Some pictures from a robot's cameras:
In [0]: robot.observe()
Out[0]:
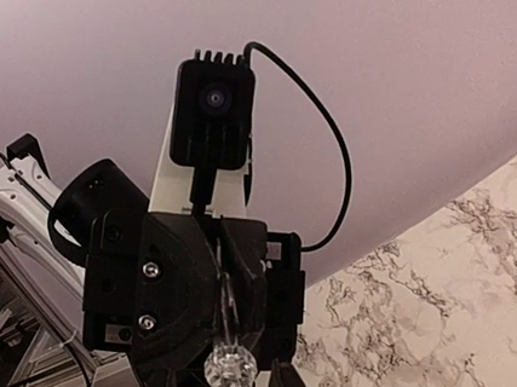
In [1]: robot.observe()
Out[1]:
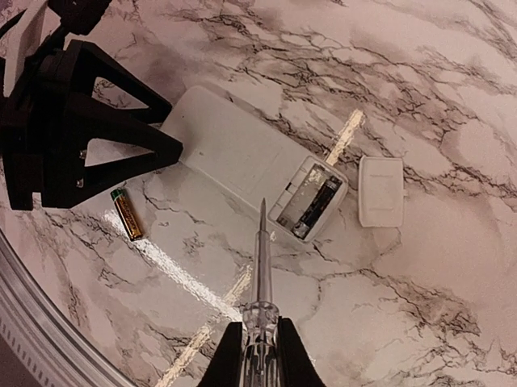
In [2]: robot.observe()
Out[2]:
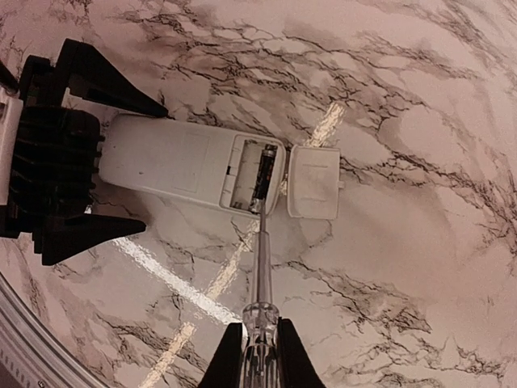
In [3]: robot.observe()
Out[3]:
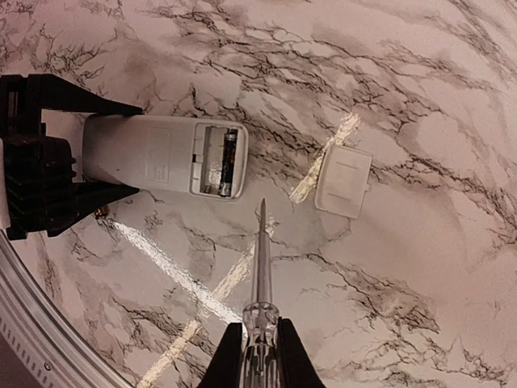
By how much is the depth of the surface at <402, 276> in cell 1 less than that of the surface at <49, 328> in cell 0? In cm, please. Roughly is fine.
44 centimeters
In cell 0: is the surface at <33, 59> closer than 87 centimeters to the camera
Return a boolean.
true
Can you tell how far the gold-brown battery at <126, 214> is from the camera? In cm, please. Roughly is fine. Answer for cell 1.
20 centimeters
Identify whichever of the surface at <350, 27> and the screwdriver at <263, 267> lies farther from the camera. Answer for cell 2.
the surface at <350, 27>
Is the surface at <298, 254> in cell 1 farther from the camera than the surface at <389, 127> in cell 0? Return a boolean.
false
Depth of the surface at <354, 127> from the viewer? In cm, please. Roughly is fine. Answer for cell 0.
60 centimeters
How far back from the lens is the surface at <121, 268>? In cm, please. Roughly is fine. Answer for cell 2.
20 centimeters
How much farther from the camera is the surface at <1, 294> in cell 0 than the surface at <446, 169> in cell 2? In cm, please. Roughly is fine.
98 centimeters
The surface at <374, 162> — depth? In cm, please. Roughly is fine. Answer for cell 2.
19 centimeters
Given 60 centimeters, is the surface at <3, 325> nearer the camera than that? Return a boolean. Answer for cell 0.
false
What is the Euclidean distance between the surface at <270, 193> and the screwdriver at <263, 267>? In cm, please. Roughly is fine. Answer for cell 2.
8 centimeters
